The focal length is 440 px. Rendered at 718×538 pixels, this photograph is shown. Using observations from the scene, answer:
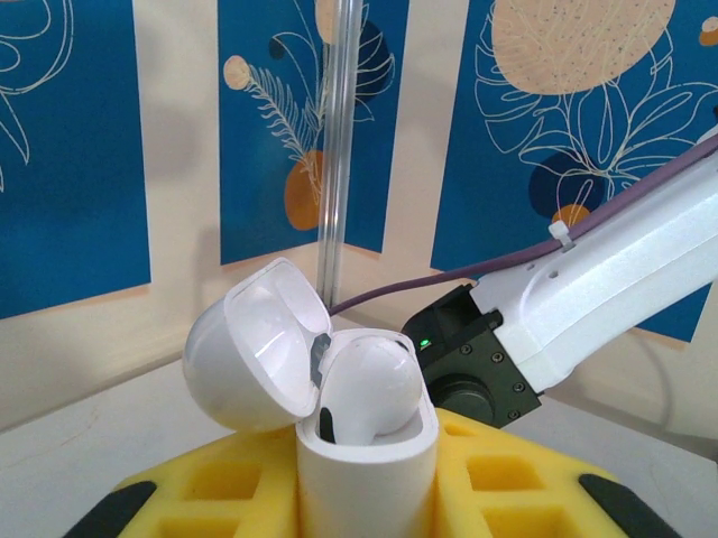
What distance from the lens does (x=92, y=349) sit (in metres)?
0.607

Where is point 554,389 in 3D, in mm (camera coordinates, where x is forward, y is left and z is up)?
(748, -332, -210)

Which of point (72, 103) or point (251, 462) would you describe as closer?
point (251, 462)

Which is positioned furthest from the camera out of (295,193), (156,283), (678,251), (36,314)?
(295,193)

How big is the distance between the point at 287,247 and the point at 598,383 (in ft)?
1.967

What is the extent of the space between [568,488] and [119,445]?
1.883 feet

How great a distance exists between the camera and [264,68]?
0.723 m

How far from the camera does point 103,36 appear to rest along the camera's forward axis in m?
0.523

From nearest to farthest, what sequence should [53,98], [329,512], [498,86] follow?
[329,512] → [53,98] → [498,86]

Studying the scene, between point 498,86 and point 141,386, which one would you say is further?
point 498,86

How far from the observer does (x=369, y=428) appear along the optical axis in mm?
71

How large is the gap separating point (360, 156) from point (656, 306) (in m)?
0.722

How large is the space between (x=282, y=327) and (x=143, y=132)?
0.617 m

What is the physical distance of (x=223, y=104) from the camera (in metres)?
0.679

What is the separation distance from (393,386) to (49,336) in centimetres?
63.4

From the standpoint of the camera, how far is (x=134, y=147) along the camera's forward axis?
1.917 feet

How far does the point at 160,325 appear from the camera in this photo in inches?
26.96

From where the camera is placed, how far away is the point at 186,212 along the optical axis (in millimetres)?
675

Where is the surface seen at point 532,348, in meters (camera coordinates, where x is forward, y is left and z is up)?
(0.226, -0.088, -0.042)

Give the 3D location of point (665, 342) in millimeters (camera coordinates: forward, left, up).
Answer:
(636, -445, -110)

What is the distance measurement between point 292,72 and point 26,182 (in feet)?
1.487

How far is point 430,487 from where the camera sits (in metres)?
0.065

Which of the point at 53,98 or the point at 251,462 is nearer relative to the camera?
the point at 251,462
